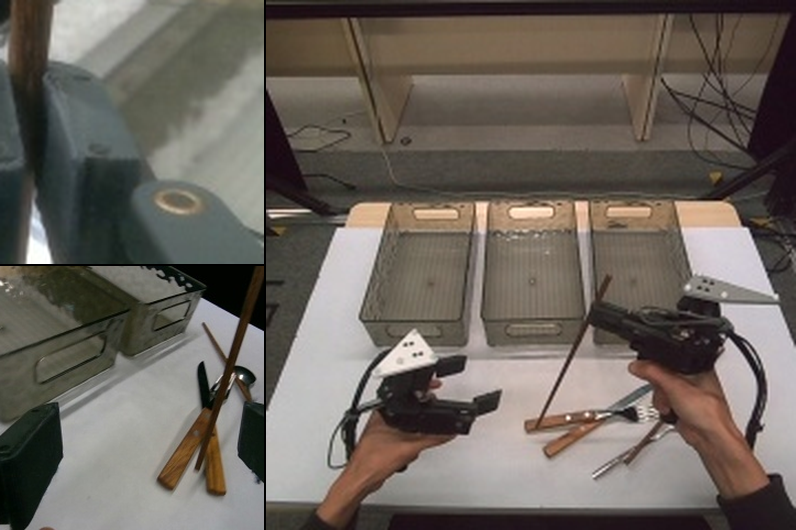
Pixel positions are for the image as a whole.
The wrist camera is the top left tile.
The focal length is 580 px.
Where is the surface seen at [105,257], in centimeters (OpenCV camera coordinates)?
(-0.4, 1.6, 8.0)

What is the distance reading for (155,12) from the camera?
574 mm

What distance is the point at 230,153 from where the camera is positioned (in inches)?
15.60

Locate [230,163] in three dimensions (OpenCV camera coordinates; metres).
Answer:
(0.057, 0.018, 0.389)

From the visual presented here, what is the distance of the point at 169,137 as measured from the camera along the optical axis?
0.382 m

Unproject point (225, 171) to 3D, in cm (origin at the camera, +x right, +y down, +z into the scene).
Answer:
(5.3, 2.3, 38.5)

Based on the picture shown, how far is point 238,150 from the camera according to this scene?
1.298ft

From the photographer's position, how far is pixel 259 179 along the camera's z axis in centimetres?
37.3

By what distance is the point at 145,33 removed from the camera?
1.803 ft

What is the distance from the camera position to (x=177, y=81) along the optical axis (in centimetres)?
37.6

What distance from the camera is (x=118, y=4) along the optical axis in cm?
56.9

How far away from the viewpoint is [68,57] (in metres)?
0.538
